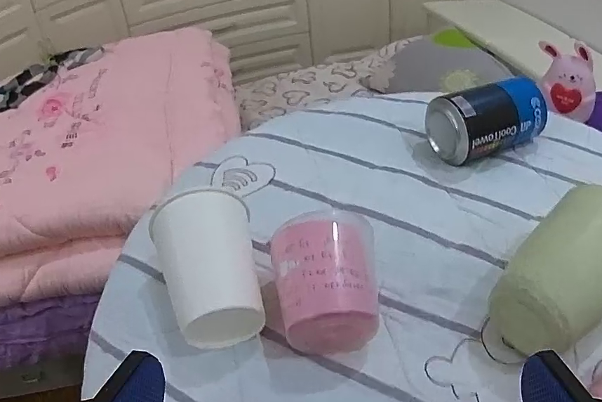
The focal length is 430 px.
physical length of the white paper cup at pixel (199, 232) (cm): 10.2
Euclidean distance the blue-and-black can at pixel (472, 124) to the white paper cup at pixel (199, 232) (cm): 23.7
